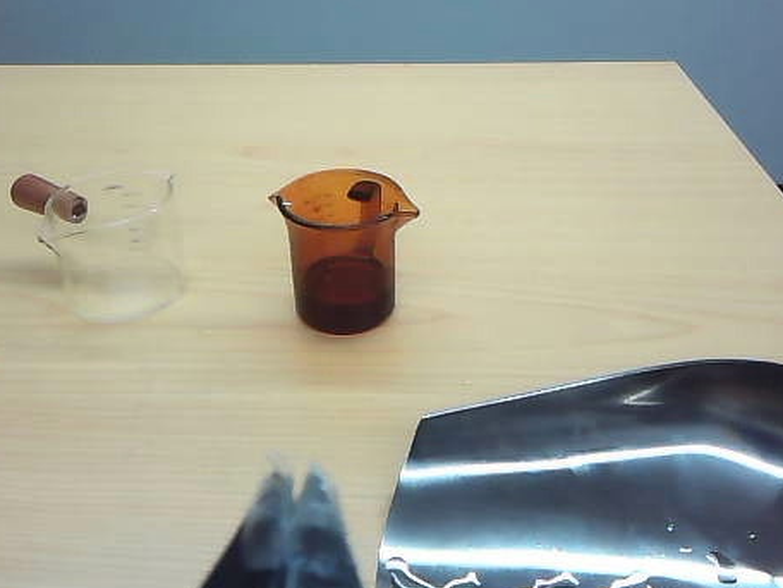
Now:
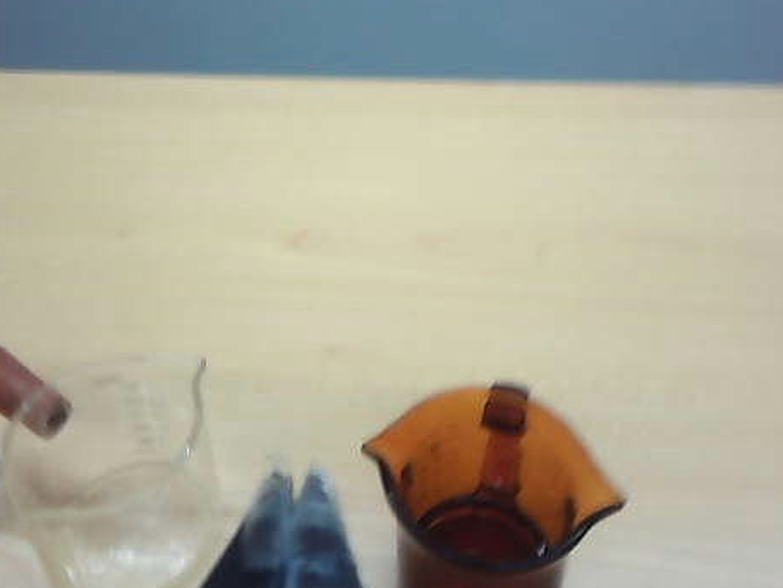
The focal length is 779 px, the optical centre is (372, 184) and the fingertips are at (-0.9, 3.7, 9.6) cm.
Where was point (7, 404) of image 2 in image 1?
[43, 202]
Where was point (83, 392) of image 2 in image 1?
[95, 195]
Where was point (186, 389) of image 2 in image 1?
[162, 187]
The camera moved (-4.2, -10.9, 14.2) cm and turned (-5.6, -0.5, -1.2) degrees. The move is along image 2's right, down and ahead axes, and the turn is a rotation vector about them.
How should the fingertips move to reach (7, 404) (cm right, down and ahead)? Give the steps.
Match in image 1: (43, 202)
Lens distortion: small
With the camera's turn undone = (43, 202) rotated by (5.6, 0.5, 1.2) degrees = (51, 119)
Shift in y = 119 − 404 = -285 px
Pixels from centre = 119 − 184 = -65 px
Depth = (focal length × move down − pixels from centre × move ahead) / shift = (779 × (-10.9) − (-65) × 14.2) / (-285) = (-8491.1 − (-923)) / (-285) = -7568.1 / (-285) = 26.6 cm
Right of the camera ≈ -12.3 cm
Down from the camera ≈ 7.4 cm
Offset = (right, down, depth) − fingertips = (-12.3, 7.4, 26.6) − (-0.9, 3.7, 9.6) = (-11.4, 3.7, 17.0) cm
If I closed now, would that point be between the fingertips? no
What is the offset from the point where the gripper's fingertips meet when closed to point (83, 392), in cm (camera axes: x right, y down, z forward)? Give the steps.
Match in image 1: (95, 195)
Lens distortion: small
With the camera's turn undone = (95, 195) rotated by (5.6, 0.5, 1.2) degrees = (102, 113)
Shift in y = 113 − 392 = -279 px
Pixels from centre = 113 − 184 = -71 px
Depth = (focal length × move down − pixels from centre × move ahead) / shift = (779 × (-10.9) − (-71) × 14.2) / (-279) = (-8491.1 − (-1008.2)) / (-279) = -7482.9 / (-279) = 26.8 cm
Right of the camera = (x − centre x) × depth / focal length = (83 − 372) × 26.8 / 779 = -9.9 cm
Down from the camera = (y − centre y) × depth / focal length = (392 − 184) × 26.8 / 779 = 7.2 cm
Offset = (right, down, depth) − fingertips = (-9.9, 7.2, 26.8) − (-0.9, 3.7, 9.6) = (-9.0, 3.5, 17.2) cm
If I closed now, would that point be between the fingertips? no
